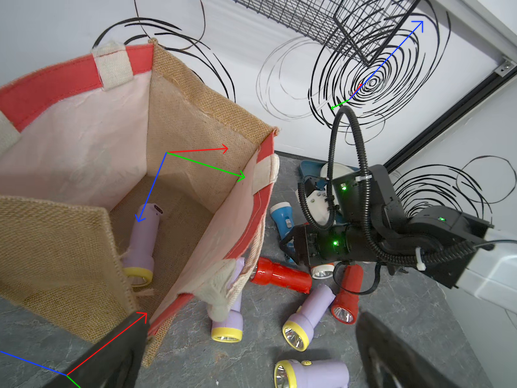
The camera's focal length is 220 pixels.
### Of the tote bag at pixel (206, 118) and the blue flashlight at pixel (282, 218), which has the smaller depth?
the tote bag

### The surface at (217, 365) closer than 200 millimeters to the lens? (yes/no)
no

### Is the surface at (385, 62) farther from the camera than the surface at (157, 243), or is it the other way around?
the surface at (385, 62)

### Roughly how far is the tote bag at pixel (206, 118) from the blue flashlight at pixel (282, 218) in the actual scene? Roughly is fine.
281 millimeters

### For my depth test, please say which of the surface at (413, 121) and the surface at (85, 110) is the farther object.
the surface at (413, 121)

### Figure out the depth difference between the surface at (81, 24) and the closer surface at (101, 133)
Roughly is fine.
121 millimeters

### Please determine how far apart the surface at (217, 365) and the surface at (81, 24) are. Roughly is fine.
578 millimeters

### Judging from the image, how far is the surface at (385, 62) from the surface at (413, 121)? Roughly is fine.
252 millimeters

